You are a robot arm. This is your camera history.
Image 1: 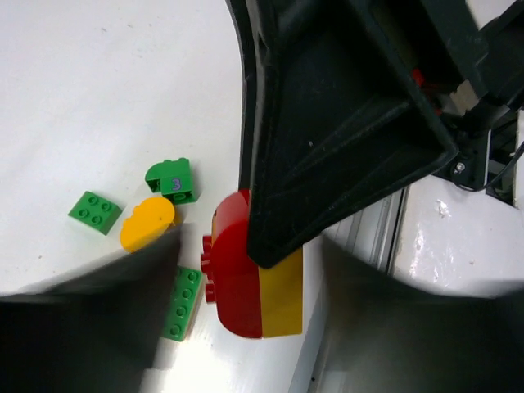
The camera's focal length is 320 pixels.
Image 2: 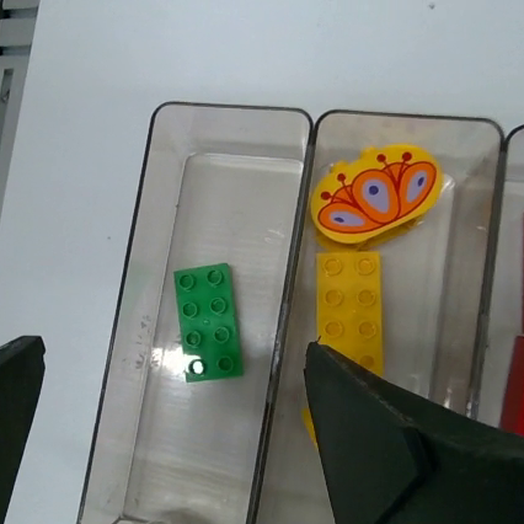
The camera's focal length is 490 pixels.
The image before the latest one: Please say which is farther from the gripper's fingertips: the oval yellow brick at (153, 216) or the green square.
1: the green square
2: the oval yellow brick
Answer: 1: the green square
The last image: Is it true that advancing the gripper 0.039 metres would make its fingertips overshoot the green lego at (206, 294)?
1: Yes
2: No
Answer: 2: No
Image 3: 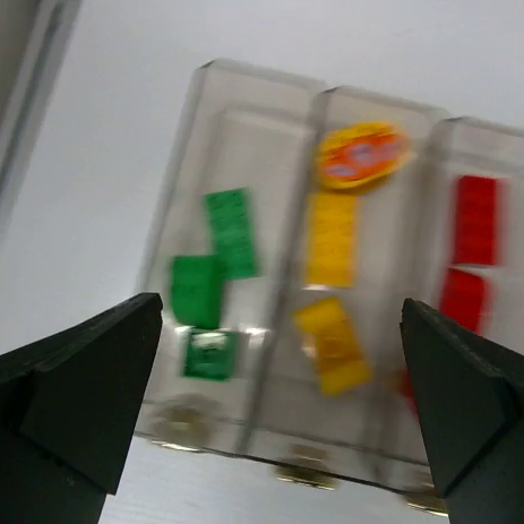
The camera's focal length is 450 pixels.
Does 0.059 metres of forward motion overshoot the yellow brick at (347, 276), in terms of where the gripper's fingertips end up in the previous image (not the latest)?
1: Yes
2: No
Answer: 2: No
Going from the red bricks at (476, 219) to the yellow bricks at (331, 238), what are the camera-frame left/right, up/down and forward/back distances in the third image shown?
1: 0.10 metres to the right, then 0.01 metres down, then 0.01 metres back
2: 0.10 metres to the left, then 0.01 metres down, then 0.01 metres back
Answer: 2: 0.10 metres to the left, then 0.01 metres down, then 0.01 metres back
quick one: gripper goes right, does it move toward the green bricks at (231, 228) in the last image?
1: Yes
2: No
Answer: 2: No
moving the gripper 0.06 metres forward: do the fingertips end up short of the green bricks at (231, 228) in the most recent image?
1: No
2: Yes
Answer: 2: Yes
